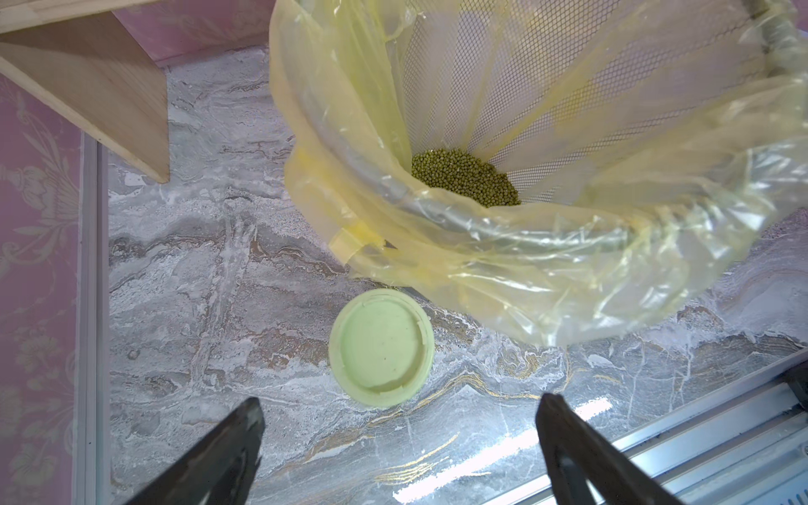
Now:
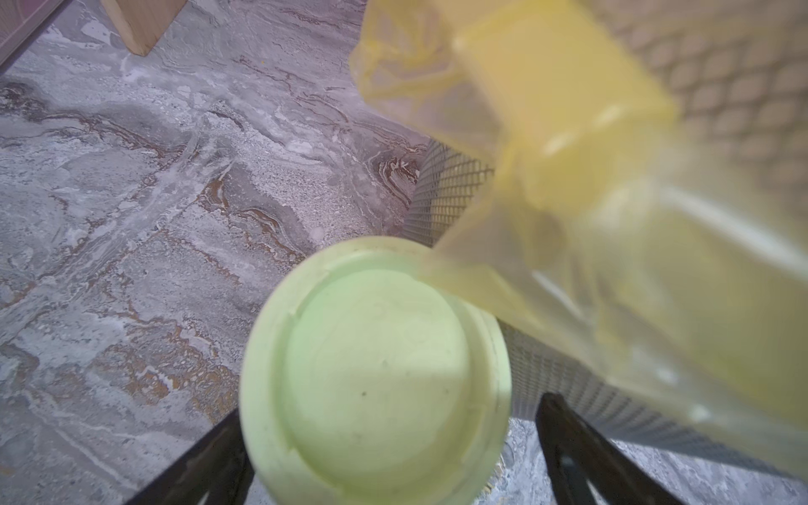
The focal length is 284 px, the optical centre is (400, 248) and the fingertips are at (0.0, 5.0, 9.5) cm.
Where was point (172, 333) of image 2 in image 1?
[275, 333]
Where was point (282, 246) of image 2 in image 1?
[308, 263]
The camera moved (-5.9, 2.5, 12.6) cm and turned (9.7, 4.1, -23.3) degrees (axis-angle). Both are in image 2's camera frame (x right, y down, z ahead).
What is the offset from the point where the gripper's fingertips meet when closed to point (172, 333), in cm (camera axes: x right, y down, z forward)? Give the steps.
Match in image 1: (275, 333)
Lens distortion: small, but non-square pixels can throw off triangulation
Estimated depth ≈ 19.2 cm
Right of the camera ≈ -15.5 cm
Down from the camera ≈ 5.4 cm
Offset = (right, down, depth) − fingertips = (-15.5, 5.4, 19.2) − (0.0, 5.0, 9.5) = (-15.5, 0.4, 9.7) cm
Would the fingertips close on that exact spot? no
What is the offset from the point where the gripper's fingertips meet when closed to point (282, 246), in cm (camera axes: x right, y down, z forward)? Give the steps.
Match in image 1: (308, 263)
Lens distortion: small, but non-square pixels can throw off triangulation
Estimated depth ≈ 23.4 cm
Right of the camera = (x − centre x) × depth / focal length = (282 − 400) × 23.4 / 284 = -9.7 cm
Down from the camera = (y − centre y) × depth / focal length = (246 − 248) × 23.4 / 284 = -0.2 cm
Offset = (right, down, depth) − fingertips = (-9.7, -0.2, 23.4) − (0.0, 5.0, 9.5) = (-9.7, -5.2, 13.9) cm
Would the fingertips close on that exact spot? no
